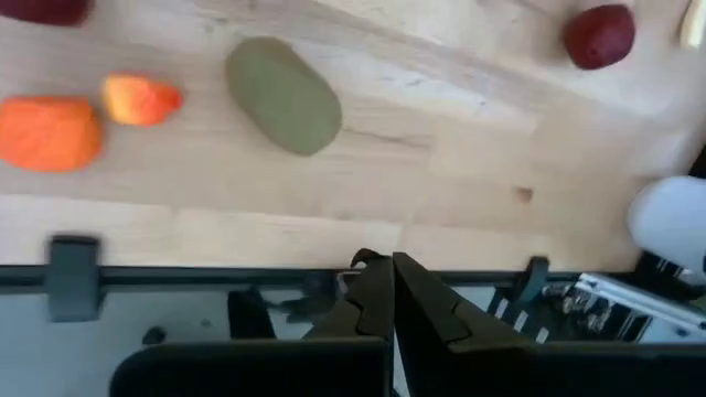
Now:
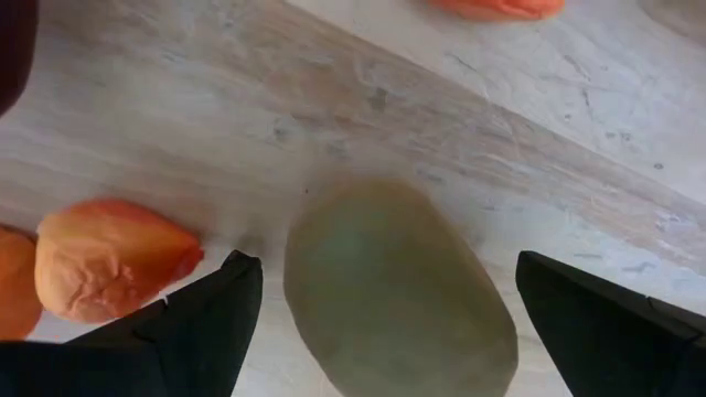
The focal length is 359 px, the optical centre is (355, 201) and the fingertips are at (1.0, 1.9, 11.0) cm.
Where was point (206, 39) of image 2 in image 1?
out of view
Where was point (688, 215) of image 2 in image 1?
[427, 50]
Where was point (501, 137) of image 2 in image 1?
[318, 16]
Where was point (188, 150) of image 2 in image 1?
[160, 42]
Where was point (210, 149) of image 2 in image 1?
[172, 41]
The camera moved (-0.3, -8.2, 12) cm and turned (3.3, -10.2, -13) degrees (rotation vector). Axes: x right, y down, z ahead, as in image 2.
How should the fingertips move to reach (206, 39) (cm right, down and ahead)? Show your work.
Match in image 1: out of view, so can't triangulate
Estimated depth ~ 9.3 cm
Right of the camera = (x - centre x) * depth / focal length = (206 - 355) * 9.3 / 359 = -3.9 cm
Down from the camera = (y - centre y) * depth / focal length = (39 - 201) * 9.3 / 359 = -4.2 cm
From the fingertips = (right, down, depth) - fingertips = (-3.9, -4.2, 9.3) - (1.0, 1.9, 11.0) = (-4.9, -6.1, -1.7) cm
Between the fingers? no
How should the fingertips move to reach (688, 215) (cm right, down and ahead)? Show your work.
Match in image 1: (427, 50)
Lens distortion: small
With the camera's turn undone = (427, 50) rotated by (-3.3, 10.2, 13) degrees = (526, 93)
Parallax in x = 526 - 688 = -162 px
Pixels from centre = 526 - 355 = 171 px
Depth = (focal length * move right - pixels from centre * move ahead) / parallax = (359 * (-0.3) - 171 * 12) / (-162) = (-107.7 - 2052) / (-162) = -2159.7 / (-162) = 13.3 cm
Right of the camera ~ 12.5 cm
Down from the camera ~ 0.5 cm
From the fingertips = (right, down, depth) - fingertips = (12.5, 0.5, 13.3) - (1.0, 1.9, 11.0) = (11.5, -1.4, 2.3) cm
Between the fingers? no
